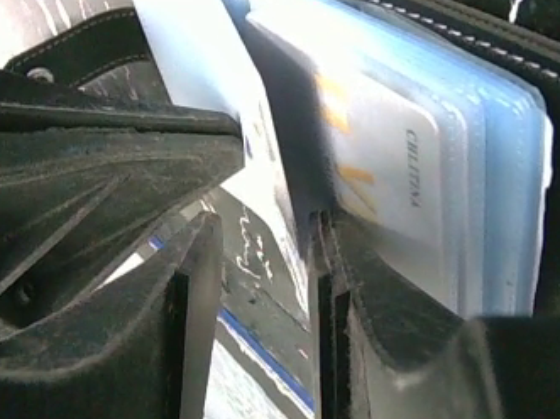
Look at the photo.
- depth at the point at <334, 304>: 9.5 cm.
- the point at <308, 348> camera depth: 28.1 cm.
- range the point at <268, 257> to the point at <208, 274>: 11.7 cm.
